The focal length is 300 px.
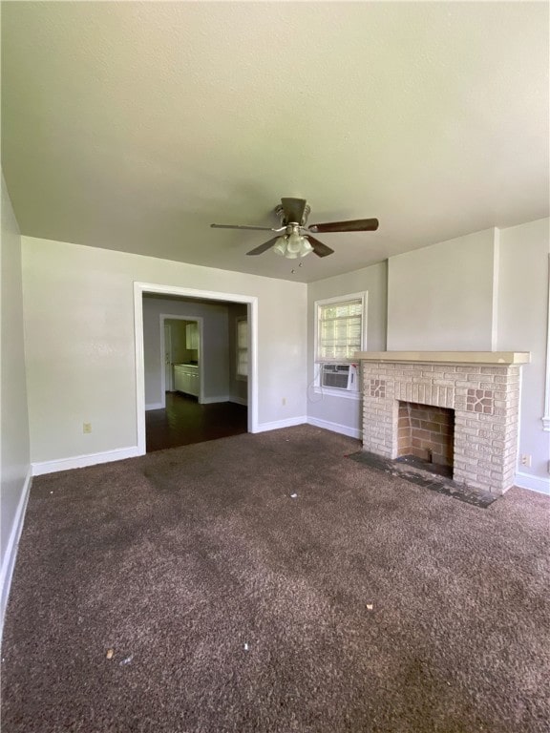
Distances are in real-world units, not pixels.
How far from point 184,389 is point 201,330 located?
209 centimetres

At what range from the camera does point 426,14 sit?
1085mm

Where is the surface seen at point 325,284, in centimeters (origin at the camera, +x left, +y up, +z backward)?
(-80, 131, -487)

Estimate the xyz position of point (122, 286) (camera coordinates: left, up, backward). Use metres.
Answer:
(1.81, 0.95, -3.61)

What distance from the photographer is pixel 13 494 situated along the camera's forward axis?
81.6 inches

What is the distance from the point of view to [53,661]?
4.11 feet

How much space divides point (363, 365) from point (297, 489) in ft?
6.26

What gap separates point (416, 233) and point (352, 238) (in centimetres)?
62

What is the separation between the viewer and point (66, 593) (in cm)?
162

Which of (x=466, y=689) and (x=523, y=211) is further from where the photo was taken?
(x=523, y=211)

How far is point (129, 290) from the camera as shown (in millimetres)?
3648

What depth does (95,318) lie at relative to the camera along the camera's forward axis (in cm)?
345

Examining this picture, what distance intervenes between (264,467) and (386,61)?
3211mm

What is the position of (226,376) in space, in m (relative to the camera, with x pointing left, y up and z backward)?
(1.19, -0.25, -7.51)

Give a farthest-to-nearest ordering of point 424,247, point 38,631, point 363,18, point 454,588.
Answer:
point 424,247
point 454,588
point 38,631
point 363,18

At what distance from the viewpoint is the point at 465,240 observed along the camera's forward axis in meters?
3.08

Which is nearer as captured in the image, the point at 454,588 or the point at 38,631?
the point at 38,631

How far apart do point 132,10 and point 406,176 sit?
5.50ft

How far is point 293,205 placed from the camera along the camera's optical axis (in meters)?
2.04

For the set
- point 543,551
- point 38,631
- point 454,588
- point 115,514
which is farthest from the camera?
point 115,514

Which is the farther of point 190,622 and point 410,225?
point 410,225

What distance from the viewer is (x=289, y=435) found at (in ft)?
14.9

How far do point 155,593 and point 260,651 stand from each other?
656 mm
